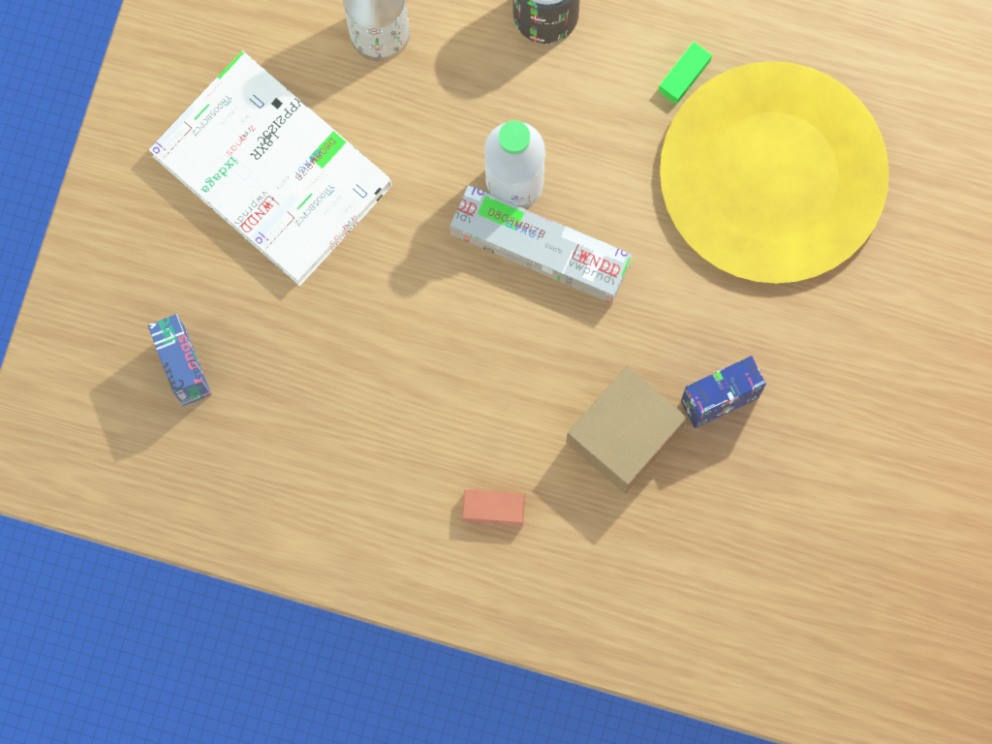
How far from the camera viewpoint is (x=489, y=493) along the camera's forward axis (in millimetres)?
2624

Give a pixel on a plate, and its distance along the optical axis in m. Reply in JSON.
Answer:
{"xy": [774, 171], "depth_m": 2.700}

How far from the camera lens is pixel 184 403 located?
265.6cm

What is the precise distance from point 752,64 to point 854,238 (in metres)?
0.21

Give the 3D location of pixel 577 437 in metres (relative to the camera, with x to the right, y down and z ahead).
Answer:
(0.079, 0.063, 2.591)

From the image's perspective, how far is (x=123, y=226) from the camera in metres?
2.70

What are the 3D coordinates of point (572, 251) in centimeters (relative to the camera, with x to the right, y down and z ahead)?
(7.5, -11.9, 265.0)

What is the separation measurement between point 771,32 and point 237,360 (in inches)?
25.01

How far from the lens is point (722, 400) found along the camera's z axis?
8.459 ft

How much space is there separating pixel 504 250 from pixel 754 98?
301mm

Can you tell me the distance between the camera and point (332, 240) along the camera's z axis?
2.67 m

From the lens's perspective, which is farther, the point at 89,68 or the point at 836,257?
the point at 89,68

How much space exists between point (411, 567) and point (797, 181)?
547mm

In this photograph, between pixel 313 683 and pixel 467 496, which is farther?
pixel 313 683

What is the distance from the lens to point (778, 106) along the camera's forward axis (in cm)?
271.1

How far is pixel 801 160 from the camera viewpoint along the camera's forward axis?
2.70 metres

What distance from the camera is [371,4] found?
8.475 feet
